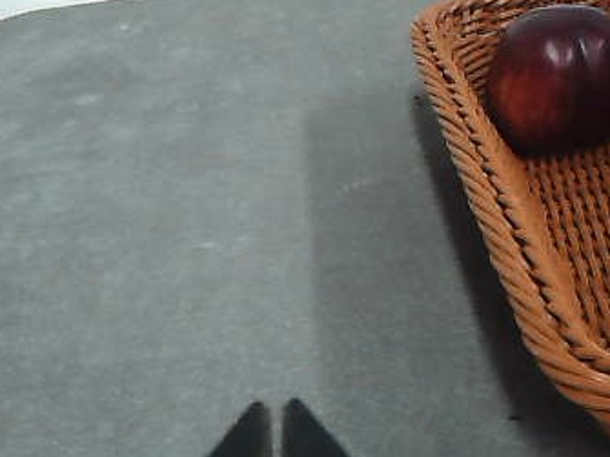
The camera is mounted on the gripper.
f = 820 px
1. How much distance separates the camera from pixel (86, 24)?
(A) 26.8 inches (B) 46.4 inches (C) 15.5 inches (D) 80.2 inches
(A) 26.8 inches
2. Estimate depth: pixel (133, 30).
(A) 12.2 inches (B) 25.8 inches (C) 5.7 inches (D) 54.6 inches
(B) 25.8 inches
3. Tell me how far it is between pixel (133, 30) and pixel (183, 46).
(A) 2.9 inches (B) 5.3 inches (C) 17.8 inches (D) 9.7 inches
(A) 2.9 inches
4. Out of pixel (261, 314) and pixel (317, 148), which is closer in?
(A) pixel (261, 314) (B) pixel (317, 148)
(A) pixel (261, 314)
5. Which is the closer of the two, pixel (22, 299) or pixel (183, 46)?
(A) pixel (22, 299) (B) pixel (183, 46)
(A) pixel (22, 299)
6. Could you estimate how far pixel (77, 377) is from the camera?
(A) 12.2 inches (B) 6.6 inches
(A) 12.2 inches
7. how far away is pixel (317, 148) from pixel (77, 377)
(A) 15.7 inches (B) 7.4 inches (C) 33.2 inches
(B) 7.4 inches
